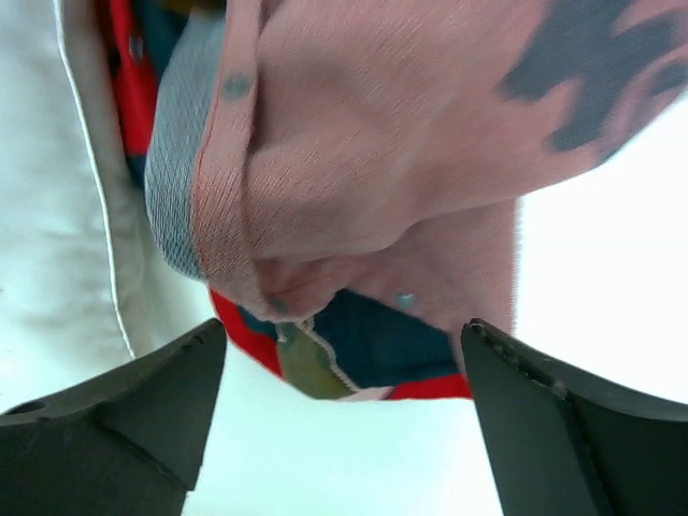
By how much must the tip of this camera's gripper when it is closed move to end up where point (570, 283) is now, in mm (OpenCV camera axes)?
(138, -9, 108)

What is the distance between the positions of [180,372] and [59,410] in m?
0.035

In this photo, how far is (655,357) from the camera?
25.9cm

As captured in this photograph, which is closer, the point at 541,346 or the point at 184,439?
the point at 184,439

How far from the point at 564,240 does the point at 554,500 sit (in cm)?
19.8

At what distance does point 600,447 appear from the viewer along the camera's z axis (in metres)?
0.067

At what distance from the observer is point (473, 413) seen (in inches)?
11.75

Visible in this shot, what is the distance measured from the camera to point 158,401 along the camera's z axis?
9.4 centimetres

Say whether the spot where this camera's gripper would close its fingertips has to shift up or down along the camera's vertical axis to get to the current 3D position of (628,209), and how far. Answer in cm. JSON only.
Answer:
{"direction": "up", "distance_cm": 5.3}

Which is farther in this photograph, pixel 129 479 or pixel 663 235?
pixel 663 235

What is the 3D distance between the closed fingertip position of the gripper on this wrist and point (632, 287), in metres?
0.200

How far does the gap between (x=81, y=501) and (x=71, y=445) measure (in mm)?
11

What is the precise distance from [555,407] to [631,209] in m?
0.206

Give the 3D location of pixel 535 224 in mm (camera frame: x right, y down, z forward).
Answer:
(111, -22, 249)

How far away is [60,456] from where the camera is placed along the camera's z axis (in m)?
0.062

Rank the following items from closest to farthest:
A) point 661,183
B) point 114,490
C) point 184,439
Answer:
point 114,490
point 184,439
point 661,183

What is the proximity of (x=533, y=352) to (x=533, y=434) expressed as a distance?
0.021m

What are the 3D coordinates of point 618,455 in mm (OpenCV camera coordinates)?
(41, 29, 63)

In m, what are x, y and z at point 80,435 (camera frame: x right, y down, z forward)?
(-0.043, 0.028, 0.066)

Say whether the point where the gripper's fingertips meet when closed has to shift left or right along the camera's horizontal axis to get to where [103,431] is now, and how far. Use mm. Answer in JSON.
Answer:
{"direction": "left", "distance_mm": 41}

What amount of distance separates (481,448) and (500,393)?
0.749 feet

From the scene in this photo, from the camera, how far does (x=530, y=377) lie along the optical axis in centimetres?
9.3

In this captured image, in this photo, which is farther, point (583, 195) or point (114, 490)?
point (583, 195)

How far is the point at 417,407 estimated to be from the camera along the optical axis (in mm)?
310

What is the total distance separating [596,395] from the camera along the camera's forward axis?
7.8 centimetres

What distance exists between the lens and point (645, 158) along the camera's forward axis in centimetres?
22.8

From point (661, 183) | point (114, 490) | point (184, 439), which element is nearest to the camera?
point (114, 490)
